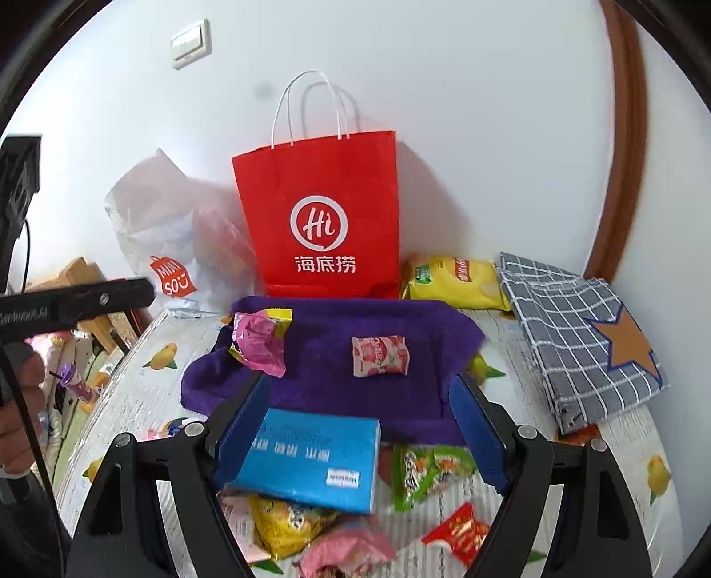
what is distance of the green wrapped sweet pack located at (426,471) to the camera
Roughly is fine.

roughly 20 centimetres

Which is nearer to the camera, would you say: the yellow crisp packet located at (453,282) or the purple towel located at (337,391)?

the purple towel

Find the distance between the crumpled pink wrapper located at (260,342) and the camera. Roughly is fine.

roughly 33 centimetres

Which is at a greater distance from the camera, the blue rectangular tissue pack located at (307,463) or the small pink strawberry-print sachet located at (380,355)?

the small pink strawberry-print sachet

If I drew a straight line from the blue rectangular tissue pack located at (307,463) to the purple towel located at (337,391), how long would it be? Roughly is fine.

roughly 13 centimetres

